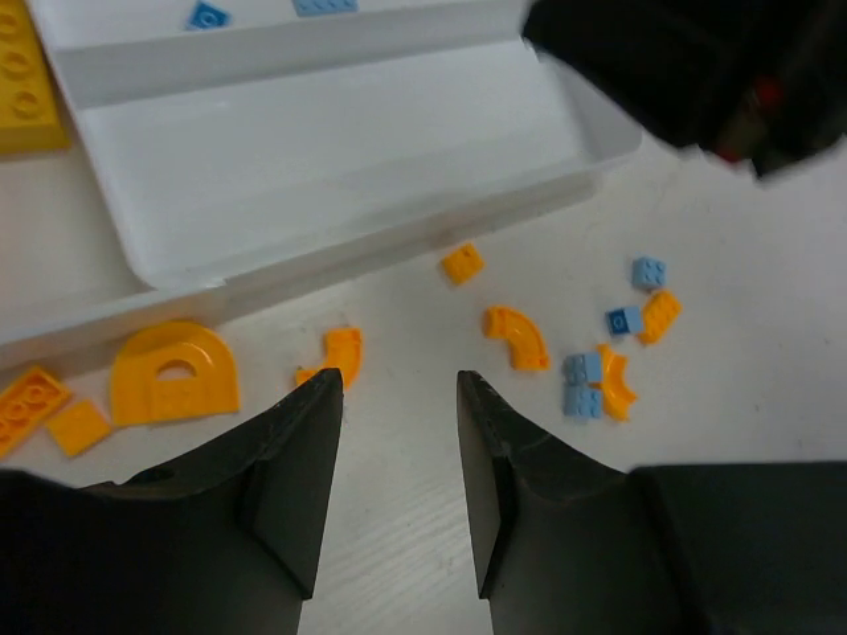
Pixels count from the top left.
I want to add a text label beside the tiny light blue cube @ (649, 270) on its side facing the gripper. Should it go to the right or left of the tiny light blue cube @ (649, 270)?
Left

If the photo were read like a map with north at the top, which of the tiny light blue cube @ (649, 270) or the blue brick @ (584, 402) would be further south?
The blue brick

